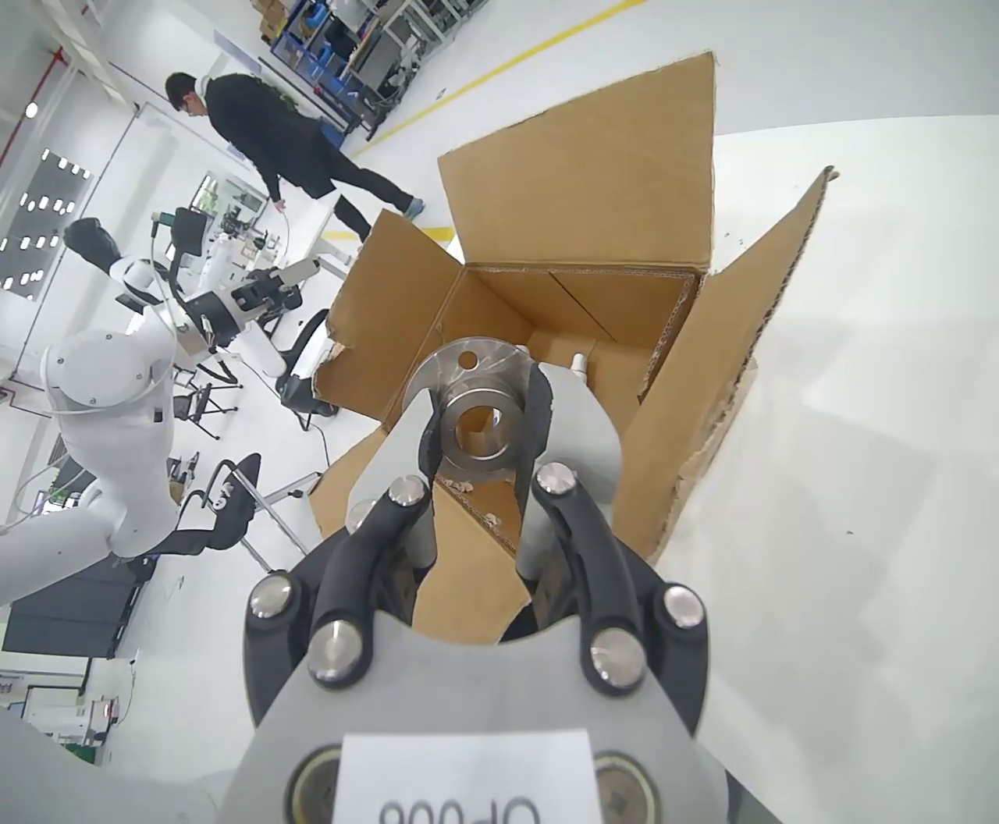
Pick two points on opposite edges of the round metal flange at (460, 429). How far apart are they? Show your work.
Physical size ≈ 5.2 cm
Edges: (454, 480), (473, 337)
Apparent size = √((473 − 454)² + (480 − 337)²) = 144 px
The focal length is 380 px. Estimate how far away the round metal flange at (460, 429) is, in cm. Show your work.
Depth = focal length × physical size / apparent size = 380 × 5.2 / 144 = 13.7 cm
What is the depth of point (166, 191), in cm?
541.2
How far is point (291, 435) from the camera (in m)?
2.901
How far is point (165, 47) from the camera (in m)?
4.523
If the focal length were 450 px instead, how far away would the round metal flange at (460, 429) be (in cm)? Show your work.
Depth = focal length × physical size / apparent size = 450 × 5.2 / 144 = 16.2 cm
